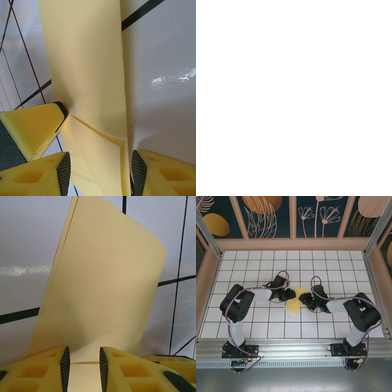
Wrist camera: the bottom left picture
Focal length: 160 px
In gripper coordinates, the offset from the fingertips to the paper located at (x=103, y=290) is 12 mm right, 28 mm up and 28 mm forward.
